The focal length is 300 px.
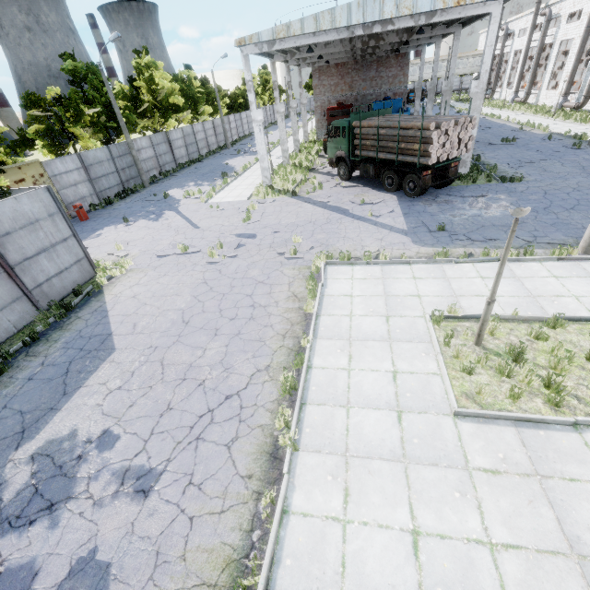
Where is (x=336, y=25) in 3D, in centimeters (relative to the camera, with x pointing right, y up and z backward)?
(219, 1410, -1543)

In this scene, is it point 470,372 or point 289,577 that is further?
point 470,372

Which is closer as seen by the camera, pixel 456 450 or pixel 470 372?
pixel 456 450

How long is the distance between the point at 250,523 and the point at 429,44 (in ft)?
132

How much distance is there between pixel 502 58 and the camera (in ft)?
169

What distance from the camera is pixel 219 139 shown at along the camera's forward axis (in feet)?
140

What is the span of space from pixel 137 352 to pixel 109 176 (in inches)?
856

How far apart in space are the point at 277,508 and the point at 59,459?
15.2 feet

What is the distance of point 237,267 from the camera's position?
11.8 m

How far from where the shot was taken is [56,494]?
211 inches

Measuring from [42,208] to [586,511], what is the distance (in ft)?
52.3

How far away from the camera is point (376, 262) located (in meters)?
10.7

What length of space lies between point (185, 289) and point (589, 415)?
1119 centimetres

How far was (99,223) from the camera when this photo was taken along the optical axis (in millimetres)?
19078

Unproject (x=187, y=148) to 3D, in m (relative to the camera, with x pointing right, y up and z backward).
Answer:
(-12.64, 17.20, -34.72)

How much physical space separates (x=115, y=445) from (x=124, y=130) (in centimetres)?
2657

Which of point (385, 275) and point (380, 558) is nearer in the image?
point (380, 558)

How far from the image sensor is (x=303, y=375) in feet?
22.2

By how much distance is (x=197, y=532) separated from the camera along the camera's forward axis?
4.63m

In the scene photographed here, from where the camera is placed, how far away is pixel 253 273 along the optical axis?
11.3 meters

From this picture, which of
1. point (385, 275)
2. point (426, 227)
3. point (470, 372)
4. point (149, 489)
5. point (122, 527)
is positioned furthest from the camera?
point (426, 227)

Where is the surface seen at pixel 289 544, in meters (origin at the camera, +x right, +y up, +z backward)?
(-0.09, -3.70, -4.38)

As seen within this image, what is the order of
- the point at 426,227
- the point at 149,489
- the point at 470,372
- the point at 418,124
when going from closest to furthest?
the point at 149,489
the point at 470,372
the point at 426,227
the point at 418,124
